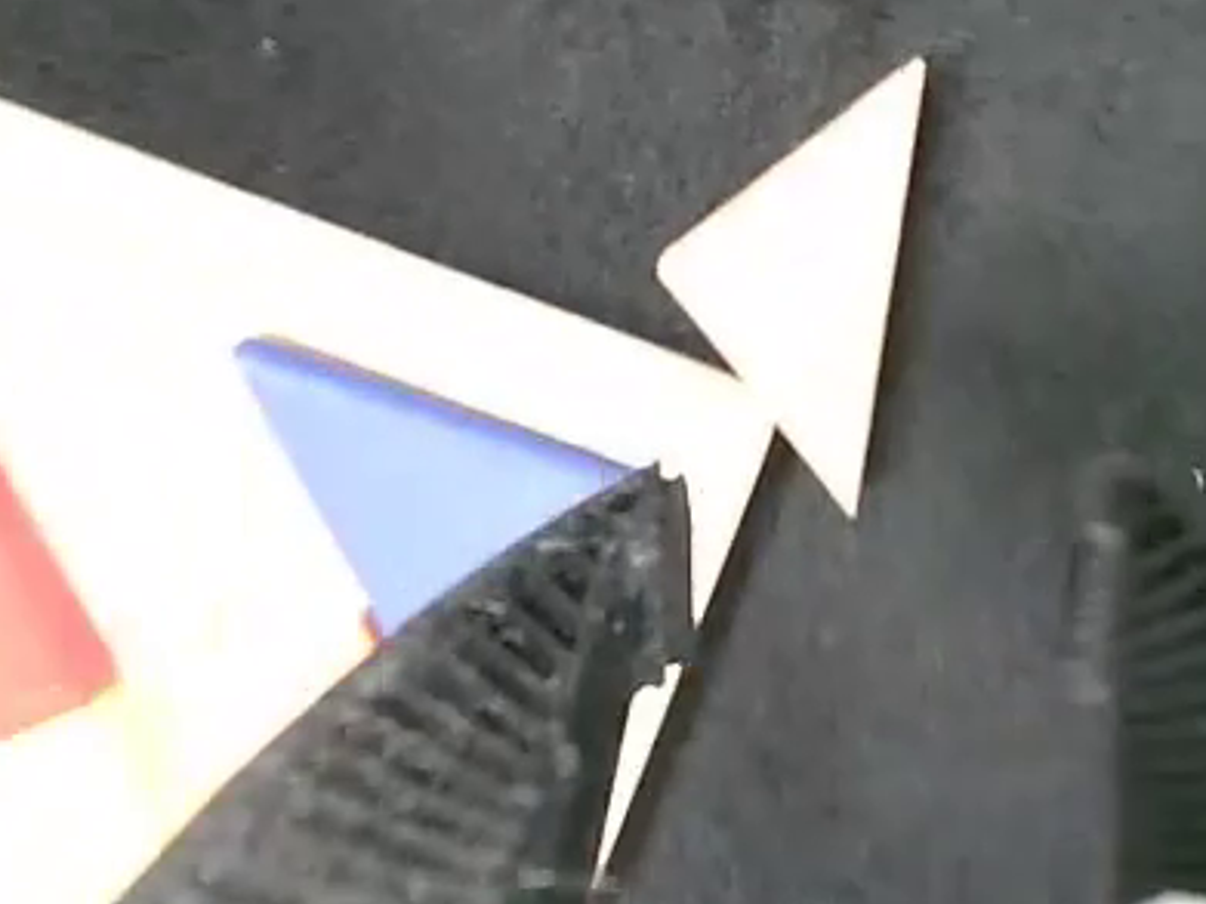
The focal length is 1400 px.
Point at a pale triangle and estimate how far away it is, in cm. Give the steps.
Pixel: (821, 273)
Opposite edges: (662, 253), (893, 289)
Apparent size = √((893 - 662)² + (289 - 253)²) = 234 px
Physical size ≈ 2.6 cm
Distance from the camera = focal length × physical size / apparent size = 1400 × 2.6 / 234 = 15.6 cm
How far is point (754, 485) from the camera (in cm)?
16.3
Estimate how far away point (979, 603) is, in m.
0.17
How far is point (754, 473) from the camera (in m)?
0.16
